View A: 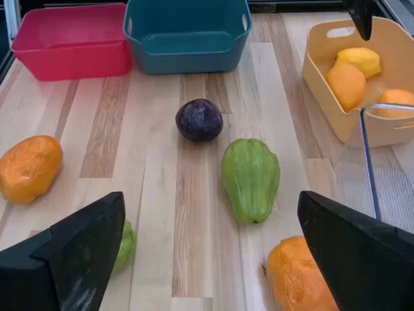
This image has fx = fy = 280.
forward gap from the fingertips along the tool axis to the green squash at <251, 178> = 20 centimeters
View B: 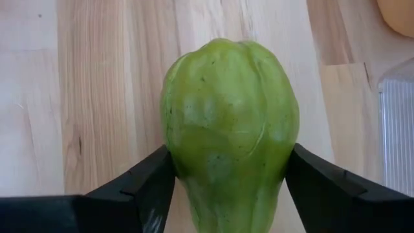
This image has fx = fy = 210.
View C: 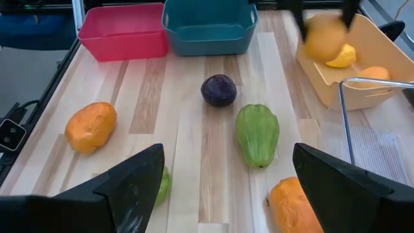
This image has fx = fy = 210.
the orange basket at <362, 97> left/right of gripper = right
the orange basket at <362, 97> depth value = 35 centimeters
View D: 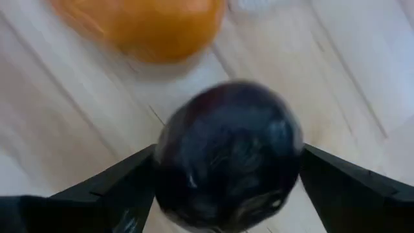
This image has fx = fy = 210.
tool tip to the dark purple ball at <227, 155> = 3 centimeters
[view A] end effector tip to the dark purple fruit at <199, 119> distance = 27 centimeters
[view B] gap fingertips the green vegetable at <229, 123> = 3 centimeters
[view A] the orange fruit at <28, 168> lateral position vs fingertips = left: 20 centimeters
